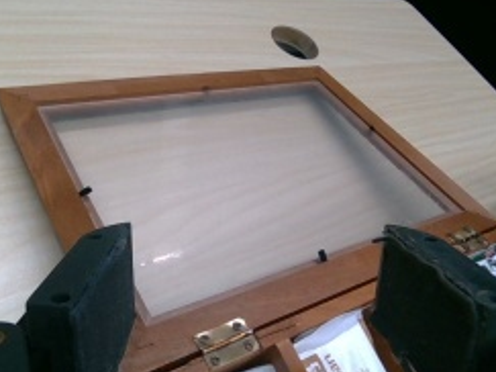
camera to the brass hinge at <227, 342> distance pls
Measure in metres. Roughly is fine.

0.18 metres.

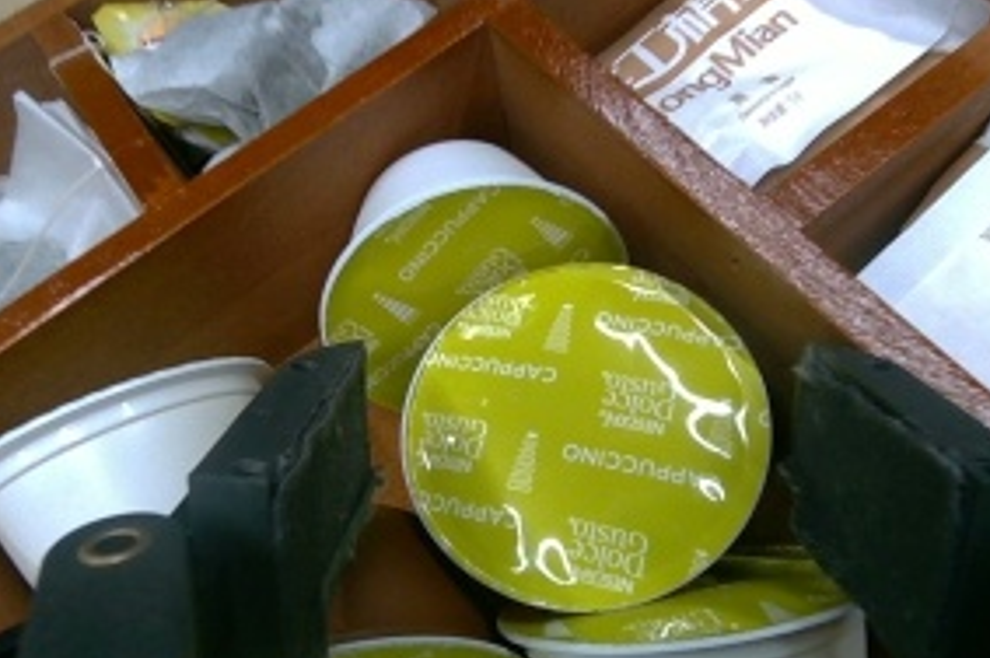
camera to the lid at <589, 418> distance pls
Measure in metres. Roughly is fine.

0.11 metres.

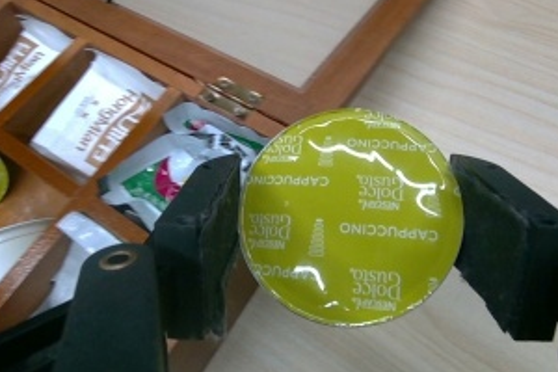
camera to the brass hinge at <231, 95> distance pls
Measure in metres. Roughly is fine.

0.17 metres.

